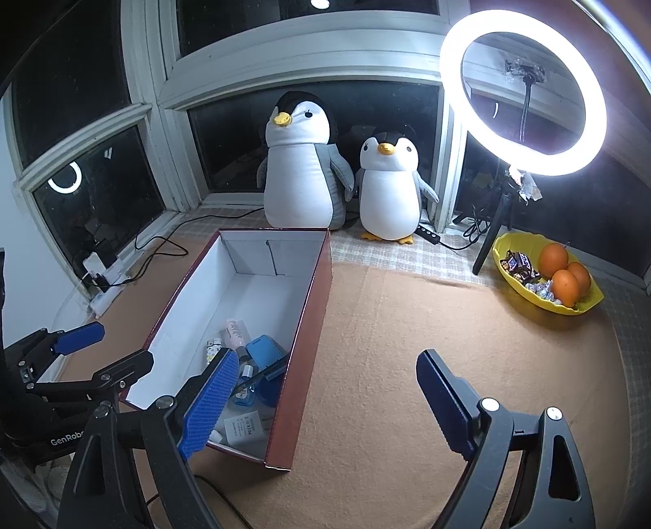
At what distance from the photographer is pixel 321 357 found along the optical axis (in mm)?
333

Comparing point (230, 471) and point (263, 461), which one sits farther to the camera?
point (230, 471)

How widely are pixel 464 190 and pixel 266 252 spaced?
0.427 meters

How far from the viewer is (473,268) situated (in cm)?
42.1

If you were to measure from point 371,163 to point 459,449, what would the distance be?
0.442 metres

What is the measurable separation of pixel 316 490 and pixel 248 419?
11.5 centimetres

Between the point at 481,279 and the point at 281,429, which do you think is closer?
the point at 281,429

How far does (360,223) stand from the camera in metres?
0.555

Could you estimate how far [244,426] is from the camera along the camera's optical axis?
246mm

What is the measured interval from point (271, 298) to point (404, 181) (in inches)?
12.26

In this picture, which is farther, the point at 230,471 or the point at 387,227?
the point at 387,227

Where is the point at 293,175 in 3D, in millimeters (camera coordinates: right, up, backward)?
(-61, 199, -437)

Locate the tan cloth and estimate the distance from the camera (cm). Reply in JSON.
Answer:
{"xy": [407, 346], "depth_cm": 33.3}

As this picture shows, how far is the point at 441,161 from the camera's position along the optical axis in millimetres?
420

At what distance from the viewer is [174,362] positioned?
297 mm

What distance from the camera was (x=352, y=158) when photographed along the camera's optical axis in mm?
517

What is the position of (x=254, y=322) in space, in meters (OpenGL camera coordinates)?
(-0.112, -0.062, -0.381)

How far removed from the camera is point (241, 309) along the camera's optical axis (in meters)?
0.400
